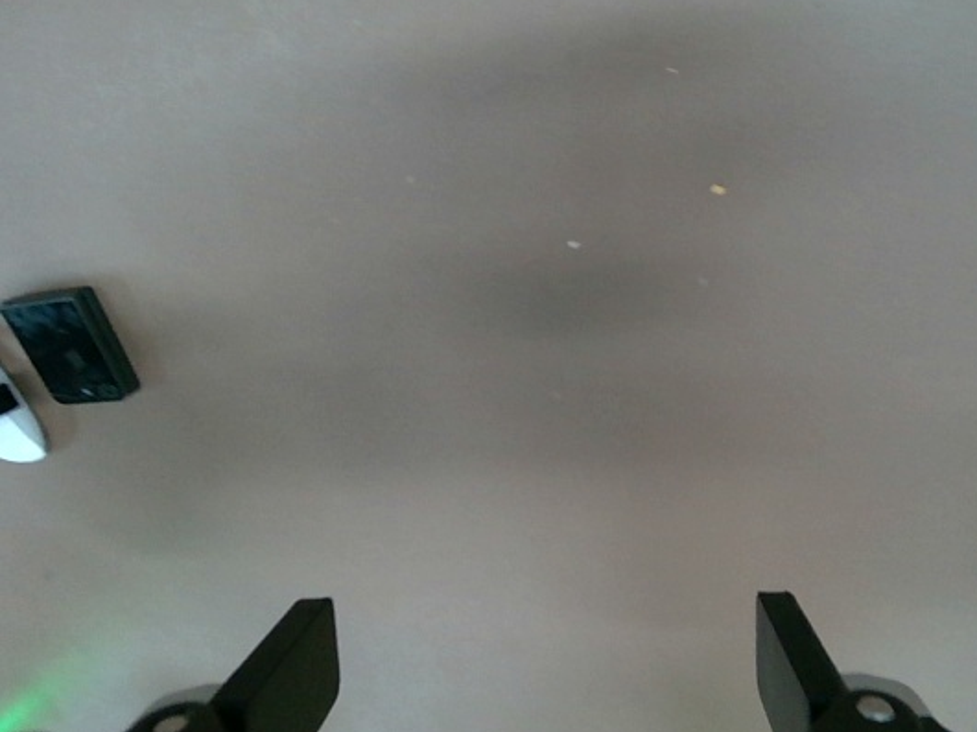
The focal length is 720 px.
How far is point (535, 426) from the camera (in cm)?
45.1
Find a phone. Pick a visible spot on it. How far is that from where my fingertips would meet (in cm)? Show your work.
Where the fingertips would meet: pixel (547, 607), depth ≈ 16.4 cm
Phone: pixel (70, 349), depth ≈ 49.8 cm
Ahead = object depth - fingertip depth = 49.8 - 16.4 = 33.4 cm
Right of the fingertips ≈ -35.8 cm
Down from the fingertips ≈ -5.9 cm
Distance = sqrt(ahead^2 + right^2 + down^2) = sqrt(33.4^2 + (-35.8)^2 + (-5.9)^2) = 49.3 cm
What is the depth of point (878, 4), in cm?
30.6
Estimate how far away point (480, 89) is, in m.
0.365
